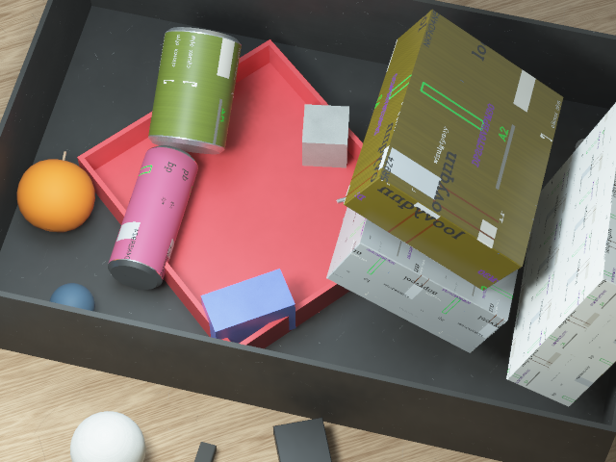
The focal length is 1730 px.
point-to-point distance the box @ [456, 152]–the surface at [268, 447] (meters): 0.3
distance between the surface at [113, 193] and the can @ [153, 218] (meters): 0.1
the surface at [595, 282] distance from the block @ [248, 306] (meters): 0.3
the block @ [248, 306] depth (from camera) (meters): 1.6
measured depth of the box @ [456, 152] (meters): 1.5
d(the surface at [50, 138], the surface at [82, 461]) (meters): 0.4
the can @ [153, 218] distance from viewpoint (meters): 1.6
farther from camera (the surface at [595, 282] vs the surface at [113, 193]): surface at [113, 193]
